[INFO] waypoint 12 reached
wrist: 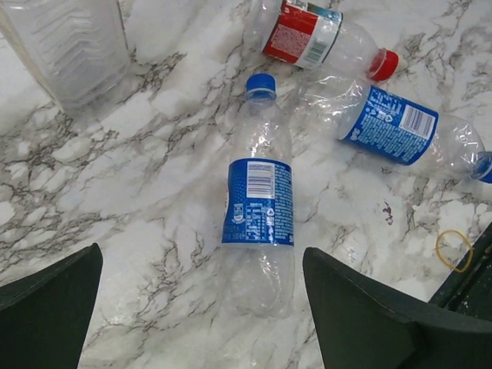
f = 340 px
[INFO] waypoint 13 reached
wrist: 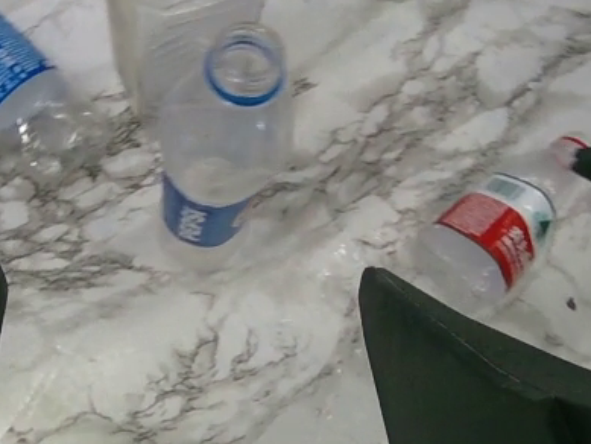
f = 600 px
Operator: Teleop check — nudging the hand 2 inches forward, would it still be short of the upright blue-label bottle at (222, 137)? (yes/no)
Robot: Yes.
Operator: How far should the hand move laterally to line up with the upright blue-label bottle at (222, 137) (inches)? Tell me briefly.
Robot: Should be 0.5 inches right.
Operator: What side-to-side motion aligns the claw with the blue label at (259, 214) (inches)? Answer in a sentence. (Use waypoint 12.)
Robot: I'd say 1.7 inches right.
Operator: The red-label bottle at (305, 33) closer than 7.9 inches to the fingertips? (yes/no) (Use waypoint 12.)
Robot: No.
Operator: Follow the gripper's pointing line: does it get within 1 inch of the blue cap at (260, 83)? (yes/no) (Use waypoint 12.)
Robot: No.
